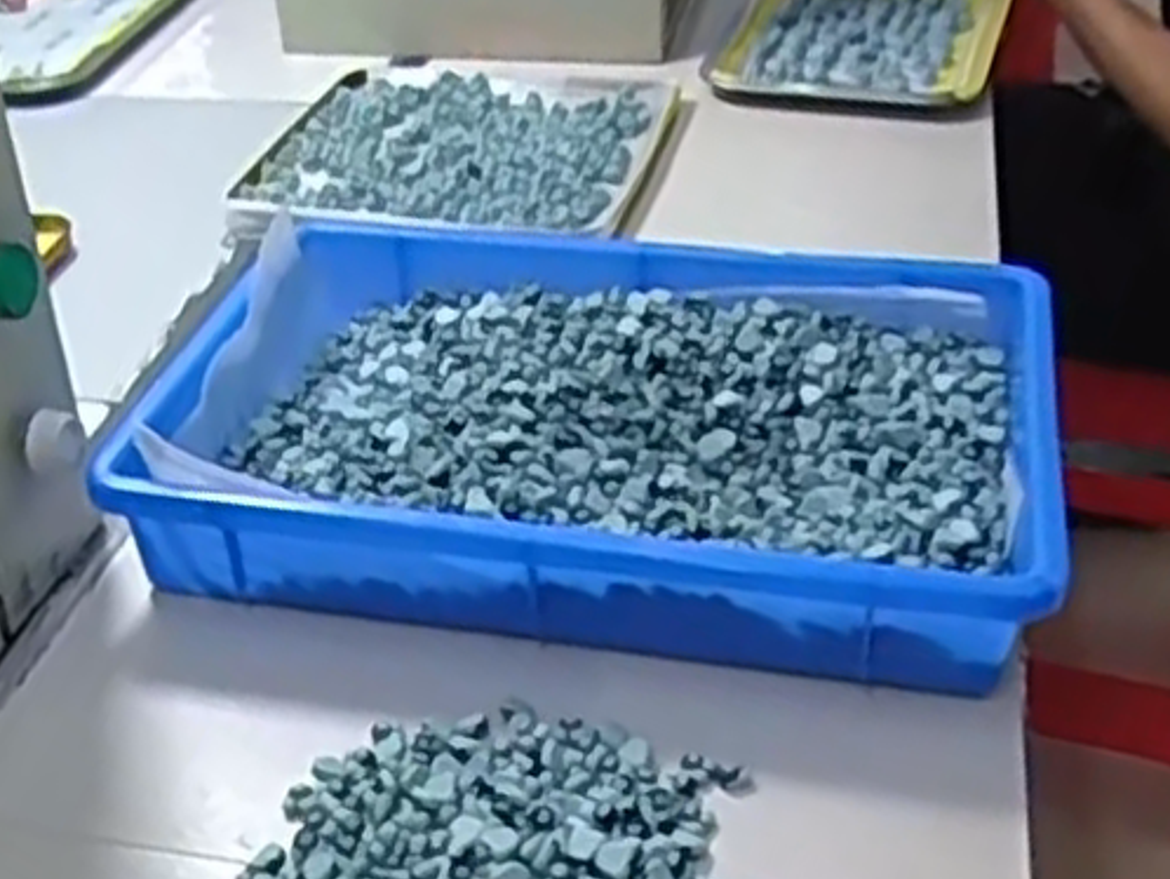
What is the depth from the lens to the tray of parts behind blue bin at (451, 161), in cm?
96.9
